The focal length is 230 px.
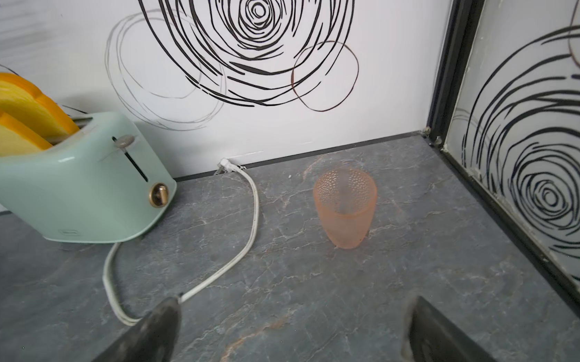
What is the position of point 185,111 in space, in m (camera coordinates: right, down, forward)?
(-0.201, -0.125, 0.446)

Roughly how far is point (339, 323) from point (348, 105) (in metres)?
0.346

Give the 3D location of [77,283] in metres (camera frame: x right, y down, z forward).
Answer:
(-0.313, 0.140, 0.355)

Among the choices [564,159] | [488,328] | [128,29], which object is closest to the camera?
[488,328]

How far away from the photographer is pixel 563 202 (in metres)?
0.267

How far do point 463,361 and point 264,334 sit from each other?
0.235 meters

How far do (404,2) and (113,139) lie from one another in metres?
0.470

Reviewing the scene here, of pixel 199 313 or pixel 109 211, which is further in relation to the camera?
pixel 109 211

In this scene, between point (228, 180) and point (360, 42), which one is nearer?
point (360, 42)

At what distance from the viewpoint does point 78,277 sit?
36.2 cm

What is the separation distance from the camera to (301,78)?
1.362 ft

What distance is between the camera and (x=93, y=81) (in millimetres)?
409

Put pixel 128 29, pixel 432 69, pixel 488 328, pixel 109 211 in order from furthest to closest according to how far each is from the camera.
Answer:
pixel 432 69, pixel 128 29, pixel 109 211, pixel 488 328

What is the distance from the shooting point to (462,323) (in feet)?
0.758

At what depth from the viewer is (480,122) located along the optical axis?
1.220 feet

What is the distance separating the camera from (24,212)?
358 millimetres

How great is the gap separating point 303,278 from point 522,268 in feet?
0.789

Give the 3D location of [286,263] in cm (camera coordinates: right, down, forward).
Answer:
(-0.4, 10.0, 31.2)

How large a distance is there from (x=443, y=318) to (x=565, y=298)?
0.273 meters

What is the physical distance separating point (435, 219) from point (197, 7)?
0.452m

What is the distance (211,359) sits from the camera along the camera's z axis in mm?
254

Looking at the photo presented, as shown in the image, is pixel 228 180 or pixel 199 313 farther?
pixel 228 180

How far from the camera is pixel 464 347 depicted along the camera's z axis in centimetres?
6.8
